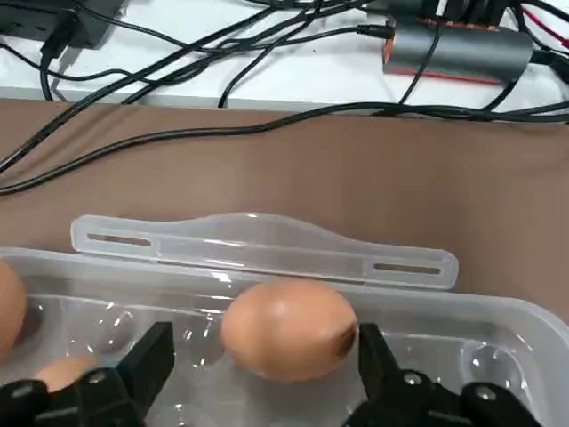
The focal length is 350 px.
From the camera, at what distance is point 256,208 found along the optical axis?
0.204 metres

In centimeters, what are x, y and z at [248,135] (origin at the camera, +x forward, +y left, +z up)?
(22.7, 2.5, 5.5)

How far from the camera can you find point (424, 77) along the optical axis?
10.15 inches

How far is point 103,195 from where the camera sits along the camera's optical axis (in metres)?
0.207

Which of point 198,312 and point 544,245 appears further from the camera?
point 544,245

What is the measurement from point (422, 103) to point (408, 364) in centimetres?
17.9

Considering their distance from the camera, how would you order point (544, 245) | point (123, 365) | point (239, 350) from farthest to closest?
point (544, 245), point (239, 350), point (123, 365)

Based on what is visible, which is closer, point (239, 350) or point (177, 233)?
point (239, 350)

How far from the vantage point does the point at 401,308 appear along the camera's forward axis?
17.8cm

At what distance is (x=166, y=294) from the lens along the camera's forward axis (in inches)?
7.04

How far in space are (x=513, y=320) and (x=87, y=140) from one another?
0.890 feet

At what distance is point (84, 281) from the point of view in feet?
0.590

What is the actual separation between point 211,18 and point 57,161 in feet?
0.543

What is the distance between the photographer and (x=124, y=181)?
0.211 meters

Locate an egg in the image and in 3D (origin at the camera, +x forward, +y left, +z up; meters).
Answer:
(288, 329), at (0.133, -0.001, -0.043)

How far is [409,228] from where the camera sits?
200mm

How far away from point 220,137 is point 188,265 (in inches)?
3.52

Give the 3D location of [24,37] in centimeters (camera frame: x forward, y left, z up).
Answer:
(26.9, 20.5, 14.2)
